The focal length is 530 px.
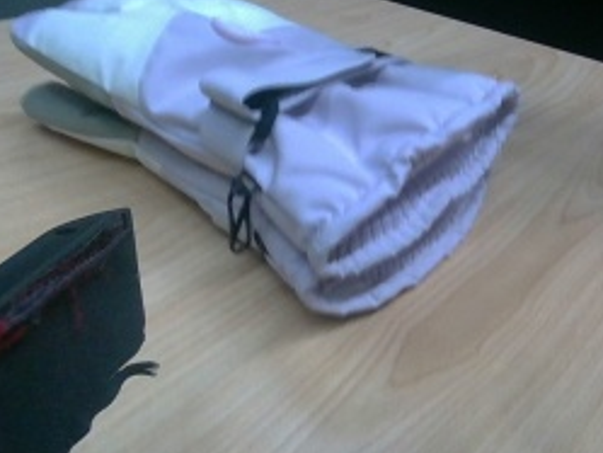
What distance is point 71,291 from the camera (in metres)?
0.07

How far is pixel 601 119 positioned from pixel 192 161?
0.863 feet

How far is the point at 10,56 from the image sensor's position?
1.318ft

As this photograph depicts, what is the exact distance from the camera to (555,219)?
240mm

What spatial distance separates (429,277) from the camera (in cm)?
20.9

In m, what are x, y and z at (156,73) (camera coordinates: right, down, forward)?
(-0.059, -0.063, 0.219)

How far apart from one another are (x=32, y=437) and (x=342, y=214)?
11.4 centimetres

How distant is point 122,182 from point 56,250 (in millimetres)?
200

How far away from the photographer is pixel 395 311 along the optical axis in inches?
7.69

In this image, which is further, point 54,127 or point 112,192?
point 54,127

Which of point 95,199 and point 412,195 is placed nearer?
point 412,195

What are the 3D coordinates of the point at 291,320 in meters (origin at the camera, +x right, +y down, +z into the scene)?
(-0.003, 0.034, 0.192)

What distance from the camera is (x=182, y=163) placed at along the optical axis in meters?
0.23

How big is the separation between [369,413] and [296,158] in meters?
0.09

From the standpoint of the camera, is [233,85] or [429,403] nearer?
[429,403]

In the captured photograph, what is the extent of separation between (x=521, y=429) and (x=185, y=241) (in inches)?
5.86

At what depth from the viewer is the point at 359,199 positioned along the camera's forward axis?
168 mm

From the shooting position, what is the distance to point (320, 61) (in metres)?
0.20

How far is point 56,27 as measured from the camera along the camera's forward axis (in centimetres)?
26.0

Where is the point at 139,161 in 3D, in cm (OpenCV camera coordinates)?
(-8.4, -3.4, 28.3)

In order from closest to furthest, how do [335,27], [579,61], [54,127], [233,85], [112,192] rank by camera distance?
[233,85] < [112,192] < [54,127] < [579,61] < [335,27]

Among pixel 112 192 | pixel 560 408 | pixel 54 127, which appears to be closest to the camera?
pixel 560 408

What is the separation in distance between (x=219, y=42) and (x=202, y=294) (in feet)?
0.34
